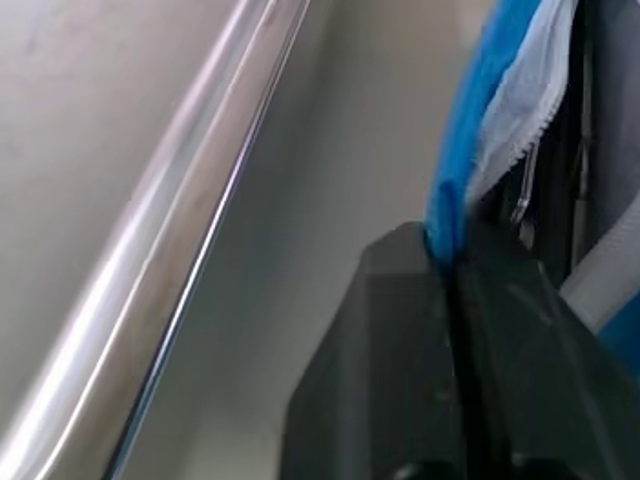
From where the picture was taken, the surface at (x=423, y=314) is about 7.1 centimetres away.
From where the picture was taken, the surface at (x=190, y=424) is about 15.9 centimetres away.
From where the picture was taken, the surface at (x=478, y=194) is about 9.4 centimetres away.
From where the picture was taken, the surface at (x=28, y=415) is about 16.0 centimetres away.
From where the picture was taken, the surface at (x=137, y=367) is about 13.5 centimetres away.
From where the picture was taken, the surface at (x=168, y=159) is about 20.9 centimetres away.
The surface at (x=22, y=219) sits 18.9 centimetres from the camera.
